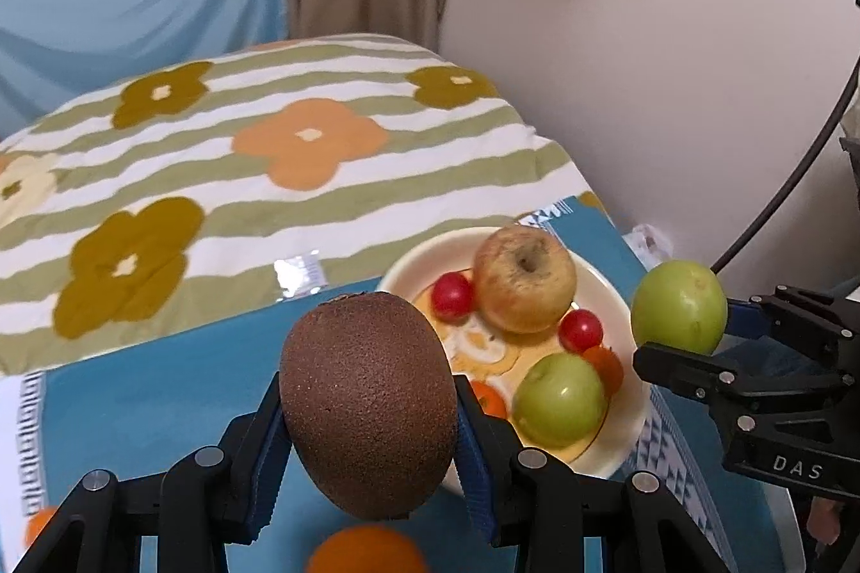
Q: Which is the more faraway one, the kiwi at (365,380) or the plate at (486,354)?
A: The plate
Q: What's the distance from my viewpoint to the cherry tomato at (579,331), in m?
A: 0.243 metres
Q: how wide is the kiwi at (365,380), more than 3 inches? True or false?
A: False
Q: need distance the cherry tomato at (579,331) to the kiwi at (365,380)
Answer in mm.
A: 210 millimetres
